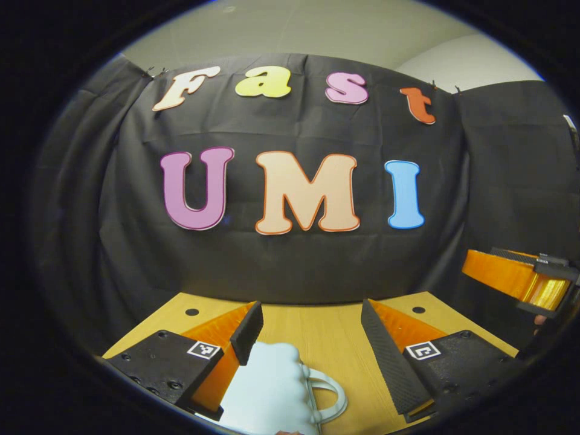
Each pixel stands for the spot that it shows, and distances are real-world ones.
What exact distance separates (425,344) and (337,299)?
0.70 metres

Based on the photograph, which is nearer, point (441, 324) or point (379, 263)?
point (441, 324)

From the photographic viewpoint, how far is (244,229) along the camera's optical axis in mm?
624

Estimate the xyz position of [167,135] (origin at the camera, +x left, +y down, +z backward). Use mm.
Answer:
(489, -358, -578)

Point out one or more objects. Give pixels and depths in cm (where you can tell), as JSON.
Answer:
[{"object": "table", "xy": [315, 338], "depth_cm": 46.4}, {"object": "pale suitcase", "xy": [270, 387]}]

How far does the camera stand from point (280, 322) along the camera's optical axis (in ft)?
1.80

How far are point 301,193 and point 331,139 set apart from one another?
0.811 ft

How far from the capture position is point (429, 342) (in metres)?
0.05

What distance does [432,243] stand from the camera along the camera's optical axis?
2.163 feet

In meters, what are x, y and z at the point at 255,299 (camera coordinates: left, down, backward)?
(0.141, 0.352, -0.671)

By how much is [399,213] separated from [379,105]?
1.724 feet

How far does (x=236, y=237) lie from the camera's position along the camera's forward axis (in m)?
0.63

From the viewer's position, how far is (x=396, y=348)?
0.06 meters

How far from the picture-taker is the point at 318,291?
670mm

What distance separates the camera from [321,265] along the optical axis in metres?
0.65

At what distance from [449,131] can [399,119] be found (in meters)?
0.35
